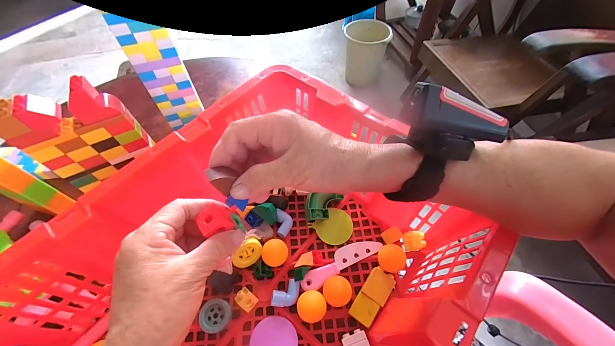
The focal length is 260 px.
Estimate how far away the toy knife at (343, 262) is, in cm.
36.7
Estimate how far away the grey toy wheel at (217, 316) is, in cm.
33.4
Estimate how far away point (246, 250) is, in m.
0.355
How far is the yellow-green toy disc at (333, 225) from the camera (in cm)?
40.7
